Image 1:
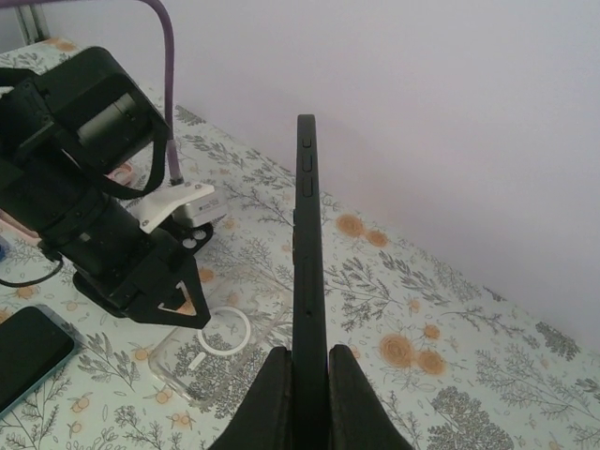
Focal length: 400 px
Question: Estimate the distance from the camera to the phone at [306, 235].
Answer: 118 mm

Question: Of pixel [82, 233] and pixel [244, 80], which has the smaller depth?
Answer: pixel [82, 233]

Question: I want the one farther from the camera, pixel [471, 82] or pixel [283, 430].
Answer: pixel [471, 82]

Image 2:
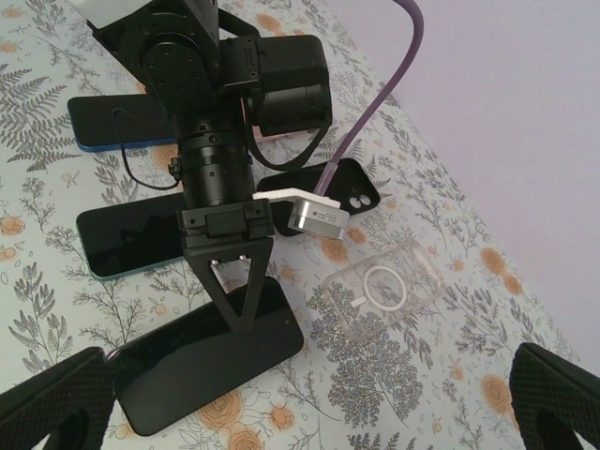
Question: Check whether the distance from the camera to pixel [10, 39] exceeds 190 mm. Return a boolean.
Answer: true

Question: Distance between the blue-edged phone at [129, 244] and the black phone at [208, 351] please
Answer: 124 mm

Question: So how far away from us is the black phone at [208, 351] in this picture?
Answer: 335 mm

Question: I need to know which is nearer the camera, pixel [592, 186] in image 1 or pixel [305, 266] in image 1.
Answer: pixel [305, 266] in image 1

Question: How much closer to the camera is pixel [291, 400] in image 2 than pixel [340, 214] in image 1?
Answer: 209 mm

